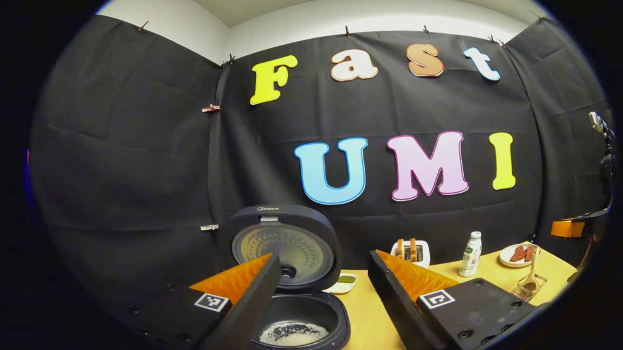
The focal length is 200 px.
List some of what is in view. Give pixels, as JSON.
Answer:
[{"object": "clear chopstick holder", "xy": [527, 291]}]

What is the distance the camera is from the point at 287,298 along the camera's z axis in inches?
14.49

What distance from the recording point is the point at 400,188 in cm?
77.9

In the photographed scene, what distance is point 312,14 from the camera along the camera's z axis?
39.48 inches

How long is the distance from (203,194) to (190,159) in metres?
0.219

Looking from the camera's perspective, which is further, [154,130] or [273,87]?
[273,87]

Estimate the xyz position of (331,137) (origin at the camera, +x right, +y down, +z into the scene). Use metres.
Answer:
(0.092, -0.195, 0.874)

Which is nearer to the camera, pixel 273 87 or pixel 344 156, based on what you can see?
pixel 344 156

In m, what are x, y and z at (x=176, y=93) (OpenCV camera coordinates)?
(-0.724, -0.471, 0.769)

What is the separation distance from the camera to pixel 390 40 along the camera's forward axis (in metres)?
0.777

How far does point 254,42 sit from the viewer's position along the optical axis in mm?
1095

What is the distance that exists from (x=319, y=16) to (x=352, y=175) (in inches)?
51.61

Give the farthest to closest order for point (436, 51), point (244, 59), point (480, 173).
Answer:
point (244, 59) > point (436, 51) > point (480, 173)

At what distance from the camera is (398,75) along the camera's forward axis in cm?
77.3

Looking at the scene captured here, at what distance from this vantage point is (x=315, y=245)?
35.3cm

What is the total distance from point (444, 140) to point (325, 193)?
1.970 ft

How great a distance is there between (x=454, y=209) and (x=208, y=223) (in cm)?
119.0

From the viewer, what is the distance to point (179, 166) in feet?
2.642
